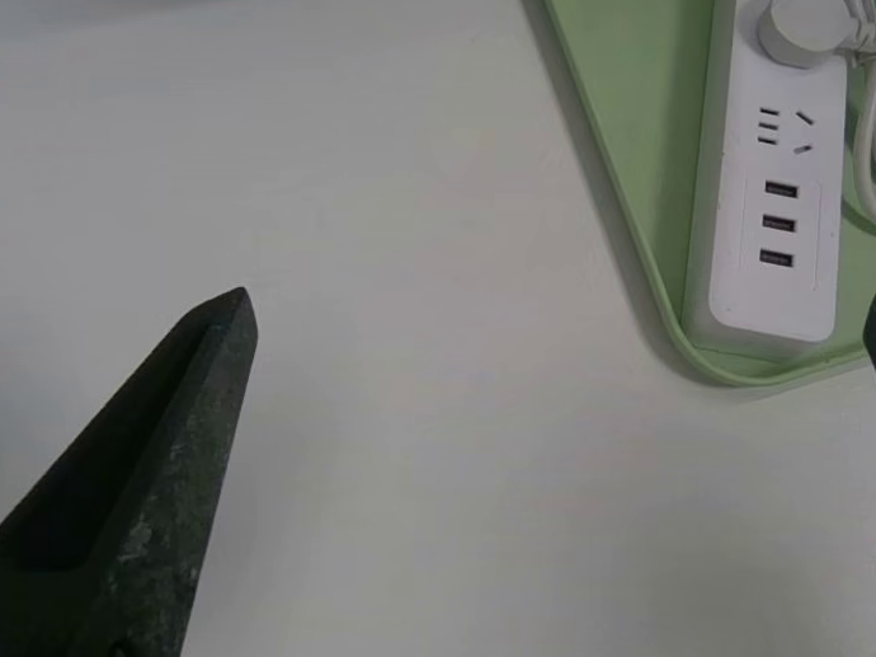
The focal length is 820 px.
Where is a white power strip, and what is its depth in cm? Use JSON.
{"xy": [763, 261], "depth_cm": 30.2}
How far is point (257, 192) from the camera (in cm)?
32.6
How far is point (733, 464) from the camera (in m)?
0.315
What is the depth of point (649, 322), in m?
0.327
